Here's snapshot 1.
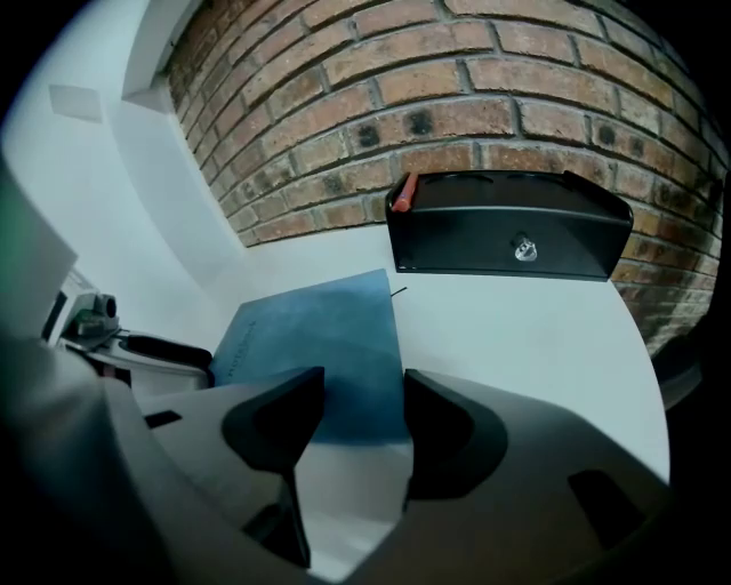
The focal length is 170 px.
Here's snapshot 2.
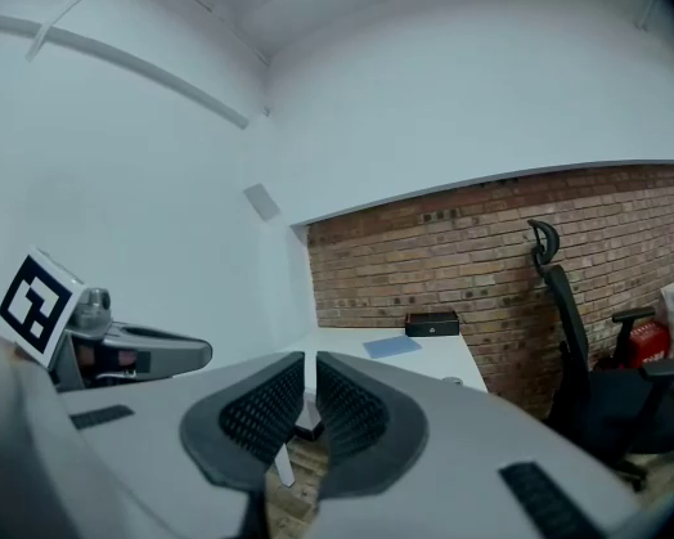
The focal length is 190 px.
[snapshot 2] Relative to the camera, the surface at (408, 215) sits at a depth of 1007 millimeters.
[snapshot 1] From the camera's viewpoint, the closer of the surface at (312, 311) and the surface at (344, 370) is the surface at (344, 370).
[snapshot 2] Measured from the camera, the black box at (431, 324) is 842 millimeters away.
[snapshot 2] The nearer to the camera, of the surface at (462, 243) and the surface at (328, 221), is the surface at (462, 243).
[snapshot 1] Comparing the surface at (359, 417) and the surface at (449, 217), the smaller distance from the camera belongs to the surface at (359, 417).
